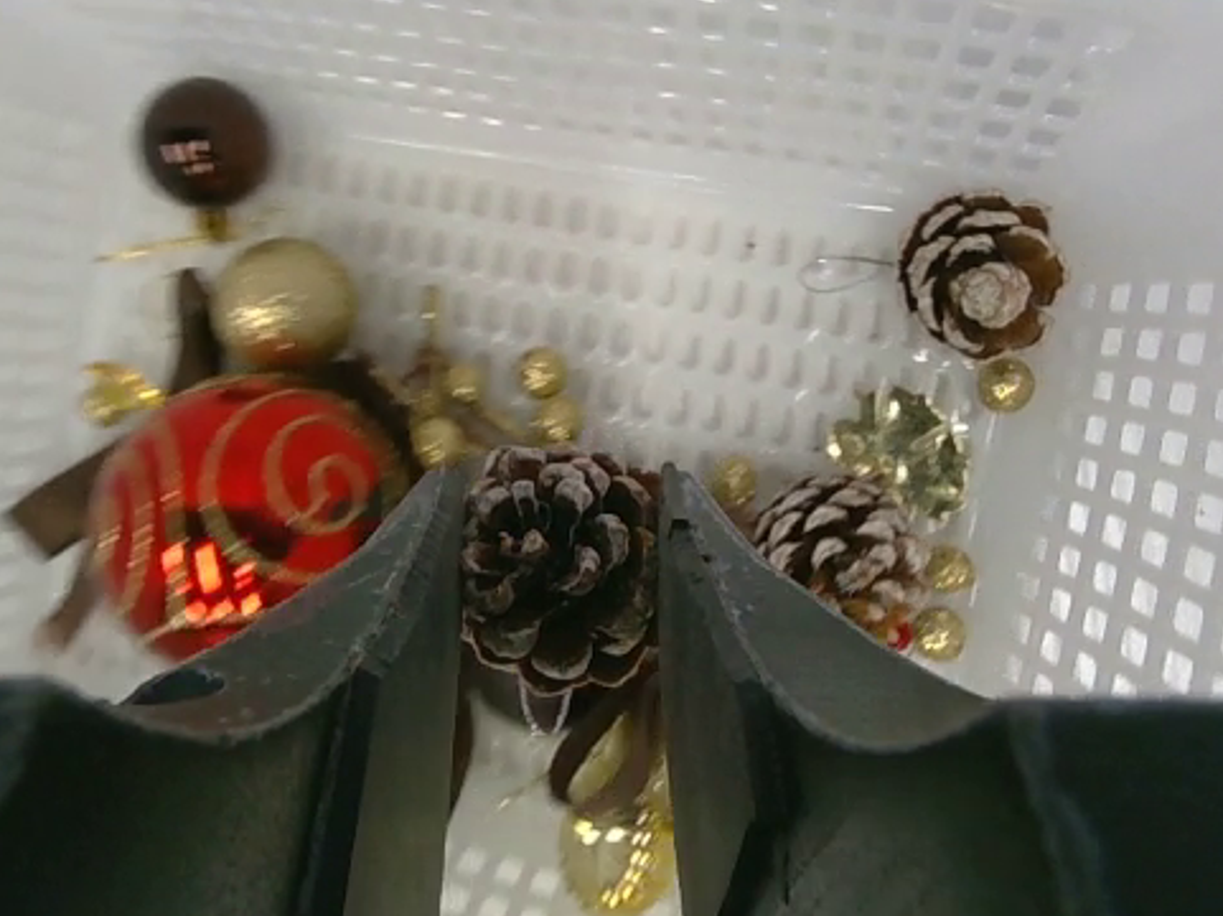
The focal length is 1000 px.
<question>If a person looks straight into the lens, is the frosted pinecone on their right side relative to the brown ball seen at (204,136)?
[A] yes [B] no</question>
<answer>B</answer>
<question>In a horizontally flipped copy of this photo, which side would the brown ball seen at (204,136) be on compared with the frosted pinecone, left or right?
[A] right [B] left</question>
<answer>A</answer>
<question>If depth is the z coordinate along the optical axis, pointing away from the lens, is the depth of the gold ball seen at (283,301) higher than that of the frosted pinecone?
[A] yes [B] no</question>
<answer>A</answer>
<question>Which of the frosted pinecone or the gold ball seen at (283,301) has the larger y coordinate if y increases downward in the image?
[A] the gold ball [B] the frosted pinecone</question>
<answer>B</answer>
